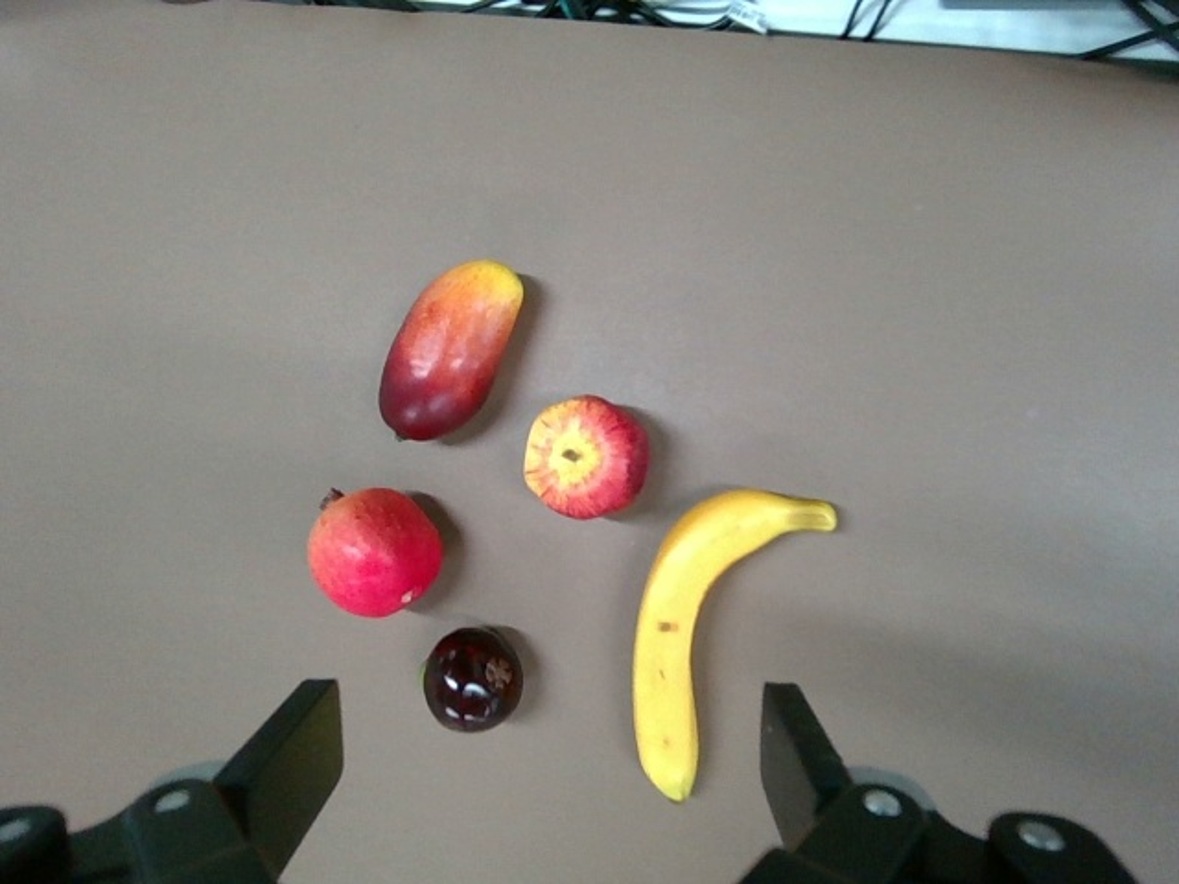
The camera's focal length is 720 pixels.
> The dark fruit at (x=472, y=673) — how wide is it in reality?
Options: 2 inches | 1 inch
2 inches
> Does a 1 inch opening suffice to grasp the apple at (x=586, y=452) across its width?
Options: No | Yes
No
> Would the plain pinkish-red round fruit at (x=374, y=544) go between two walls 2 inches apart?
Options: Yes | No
No
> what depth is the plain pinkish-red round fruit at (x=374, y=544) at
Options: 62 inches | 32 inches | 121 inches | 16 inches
16 inches
